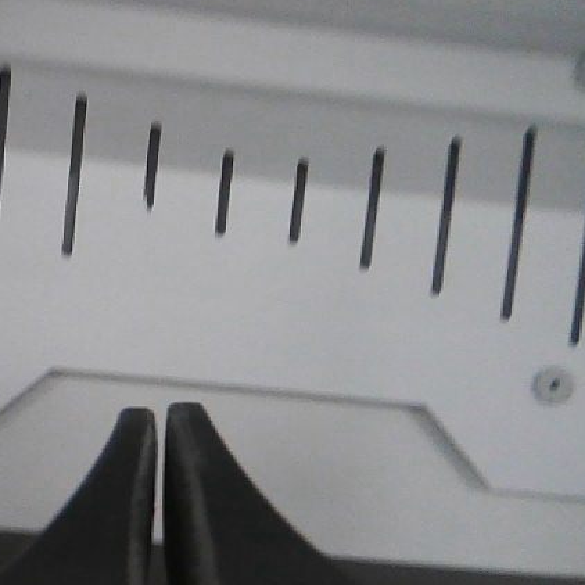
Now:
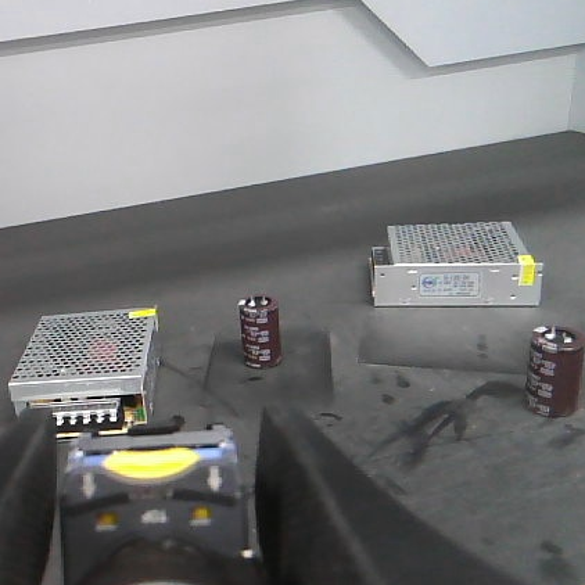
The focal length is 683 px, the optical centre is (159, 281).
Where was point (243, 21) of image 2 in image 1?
[317, 404]
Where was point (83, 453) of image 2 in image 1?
moved
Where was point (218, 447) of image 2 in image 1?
moved
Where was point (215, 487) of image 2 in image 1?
moved
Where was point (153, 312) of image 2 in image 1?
out of view
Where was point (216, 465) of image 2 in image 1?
moved
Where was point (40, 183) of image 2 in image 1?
hidden
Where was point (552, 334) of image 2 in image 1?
out of view
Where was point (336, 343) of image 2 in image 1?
out of view
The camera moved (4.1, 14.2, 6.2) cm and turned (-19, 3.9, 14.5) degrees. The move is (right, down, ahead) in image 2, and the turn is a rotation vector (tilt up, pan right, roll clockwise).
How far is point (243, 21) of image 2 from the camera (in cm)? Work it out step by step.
Match in image 1: (317, 404)
Lens distortion: small
Without the rotation = (317, 404) rotated by (19, -3.9, -14.5) degrees = (266, 140)
Shift in y = 140 - 21 = 119 px
Pixels from centre = 140 - 281 = -141 px
Depth = (focal length * move down - pixels from centre * move ahead) / shift = (683 * 14.2 - (-141) * 6.2) / 119 = (9698.6 - (-874.2)) / 119 = 10572.8 / 119 = 88.8 cm
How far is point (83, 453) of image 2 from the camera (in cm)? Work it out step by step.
Match in image 1: it moved, so can't triangulate
Depth by eye: about 11.3 cm
